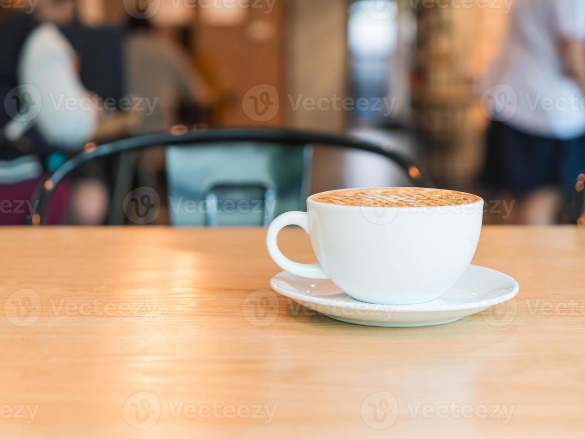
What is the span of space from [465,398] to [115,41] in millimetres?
1961

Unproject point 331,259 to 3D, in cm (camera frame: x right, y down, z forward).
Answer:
(2, 3, 40)

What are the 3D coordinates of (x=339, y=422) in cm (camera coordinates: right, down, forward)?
(2, 8, 26)

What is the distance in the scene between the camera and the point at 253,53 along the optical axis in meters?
5.74

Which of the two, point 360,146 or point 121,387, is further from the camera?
point 360,146

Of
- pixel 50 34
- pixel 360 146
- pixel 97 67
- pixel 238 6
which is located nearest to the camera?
pixel 360 146

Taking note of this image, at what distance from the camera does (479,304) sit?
37cm

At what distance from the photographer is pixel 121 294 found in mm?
472

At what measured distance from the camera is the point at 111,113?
7.67 ft

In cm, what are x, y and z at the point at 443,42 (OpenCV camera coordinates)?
(154, -181, 660)

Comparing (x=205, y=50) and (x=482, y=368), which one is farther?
(x=205, y=50)

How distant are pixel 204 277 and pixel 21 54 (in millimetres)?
1400

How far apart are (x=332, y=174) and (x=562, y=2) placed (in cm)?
409

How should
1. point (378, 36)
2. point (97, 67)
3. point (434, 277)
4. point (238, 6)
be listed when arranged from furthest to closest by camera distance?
point (378, 36) → point (238, 6) → point (97, 67) → point (434, 277)

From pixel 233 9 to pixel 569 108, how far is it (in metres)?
4.18

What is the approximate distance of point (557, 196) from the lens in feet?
6.61

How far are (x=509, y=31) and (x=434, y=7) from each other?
5.17 meters

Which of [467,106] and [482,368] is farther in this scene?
[467,106]

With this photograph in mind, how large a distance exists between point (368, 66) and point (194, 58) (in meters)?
2.71

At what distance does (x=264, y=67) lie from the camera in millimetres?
5858

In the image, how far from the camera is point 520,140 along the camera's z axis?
6.23ft

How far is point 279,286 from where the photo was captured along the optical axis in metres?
0.44

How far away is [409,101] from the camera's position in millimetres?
7538
